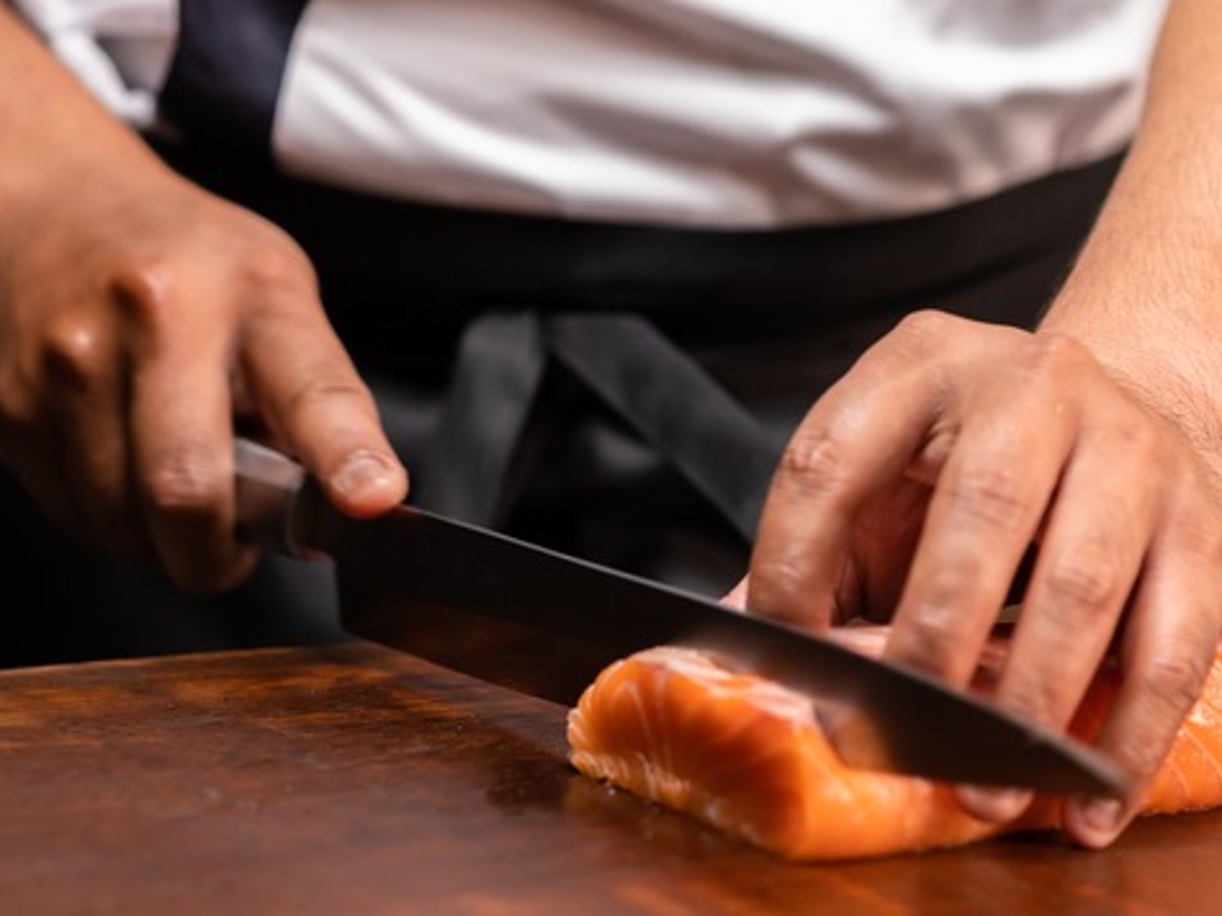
> What's the camera's distance to the knife? [mm] Roughly is fine.
836 millimeters from the camera.
> For point <793, 348> and the salmon fillet, which is farther from the camera?
The more distant is point <793, 348>.
> I'd like to know the distance between the knife at pixel <629, 616> and point <793, 348>. [mm] Roughly is fine.
Around 224 millimeters.
> For this image, determine the depth of point <140, 27>. [mm] Roughly is fine.
Somewhere near 1032 millimeters.
> Distance from point <348, 91> to the salmon fillet at pixel <1218, 757>? [mm] Roughly is fine.
321 millimeters or so.
> Estimate the camera's range to point <348, 91>. [mm] Roughly is fine.
1002 millimeters.
